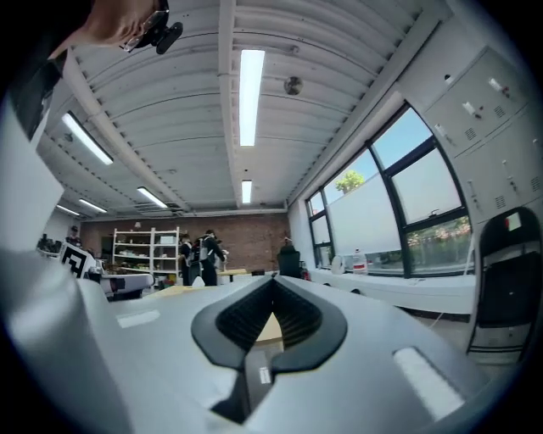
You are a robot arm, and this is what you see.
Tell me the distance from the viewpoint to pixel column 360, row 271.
5.9 feet
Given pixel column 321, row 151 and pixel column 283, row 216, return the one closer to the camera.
pixel column 321, row 151
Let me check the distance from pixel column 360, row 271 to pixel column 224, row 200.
13.2 feet
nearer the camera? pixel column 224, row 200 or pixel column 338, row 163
pixel column 338, row 163
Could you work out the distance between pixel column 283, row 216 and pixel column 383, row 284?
12.4 feet
